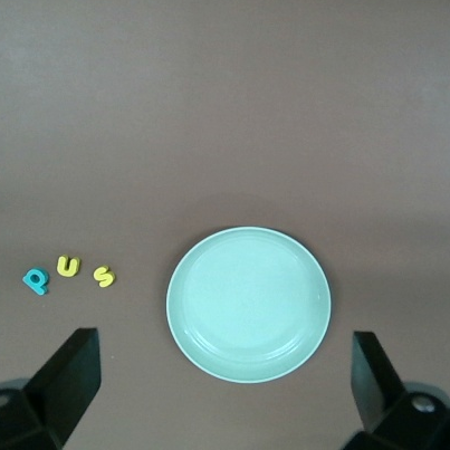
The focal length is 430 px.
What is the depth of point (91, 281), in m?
0.54
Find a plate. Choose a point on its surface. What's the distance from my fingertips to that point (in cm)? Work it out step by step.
Where the fingertips would meet: pixel (230, 341), depth ≈ 16.4 cm
Plate: pixel (249, 293), depth ≈ 53.8 cm
Forward = object depth - fingertip depth = 53.8 - 16.4 = 37.4 cm
Right of the fingertips ≈ 0.0 cm
Down from the fingertips ≈ 7.6 cm
Distance = √(forward² + right² + down²) = √(37.4² + 0.0² + 7.6²) = 38.2 cm
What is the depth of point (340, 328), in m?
0.55
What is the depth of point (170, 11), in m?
0.50
